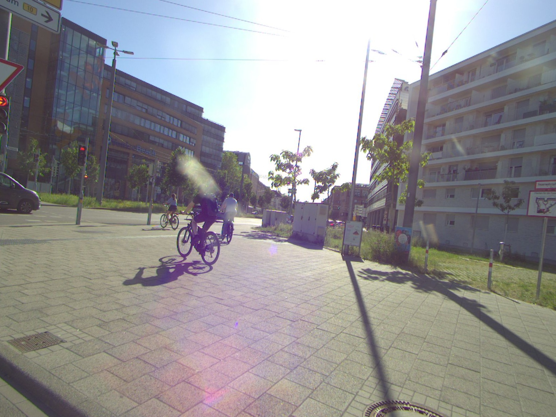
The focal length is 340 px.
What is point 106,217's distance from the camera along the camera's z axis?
20.7 m

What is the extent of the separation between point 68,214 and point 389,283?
18272mm

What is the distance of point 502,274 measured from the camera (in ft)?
42.2

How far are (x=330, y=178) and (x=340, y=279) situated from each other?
26444 millimetres

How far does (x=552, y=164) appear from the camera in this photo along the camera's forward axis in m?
31.4

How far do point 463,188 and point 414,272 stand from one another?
3452 cm

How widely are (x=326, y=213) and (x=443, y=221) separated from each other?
31551mm

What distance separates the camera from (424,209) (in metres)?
44.8

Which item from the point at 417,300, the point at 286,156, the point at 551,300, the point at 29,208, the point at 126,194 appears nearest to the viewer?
the point at 417,300

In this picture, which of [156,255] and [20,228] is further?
[20,228]

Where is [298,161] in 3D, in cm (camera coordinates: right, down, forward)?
(142, -316, 2390)

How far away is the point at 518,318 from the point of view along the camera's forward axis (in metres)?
5.86

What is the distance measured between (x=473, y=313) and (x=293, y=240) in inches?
443

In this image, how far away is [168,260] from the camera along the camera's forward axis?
7.83m

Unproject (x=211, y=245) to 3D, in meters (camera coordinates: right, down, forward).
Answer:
(-1.47, 0.78, 7.50)

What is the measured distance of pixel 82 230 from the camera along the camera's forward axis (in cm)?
1208

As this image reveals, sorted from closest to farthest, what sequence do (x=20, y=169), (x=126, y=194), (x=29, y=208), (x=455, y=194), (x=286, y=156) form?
(x=29, y=208) < (x=286, y=156) < (x=455, y=194) < (x=20, y=169) < (x=126, y=194)

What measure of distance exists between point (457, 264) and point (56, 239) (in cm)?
1453

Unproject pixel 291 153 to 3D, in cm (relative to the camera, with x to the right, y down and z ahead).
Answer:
(88, -357, 2322)

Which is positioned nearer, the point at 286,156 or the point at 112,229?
the point at 112,229

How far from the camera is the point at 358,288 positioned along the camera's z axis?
6807mm

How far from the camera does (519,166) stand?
3423cm

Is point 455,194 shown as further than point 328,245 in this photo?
Yes
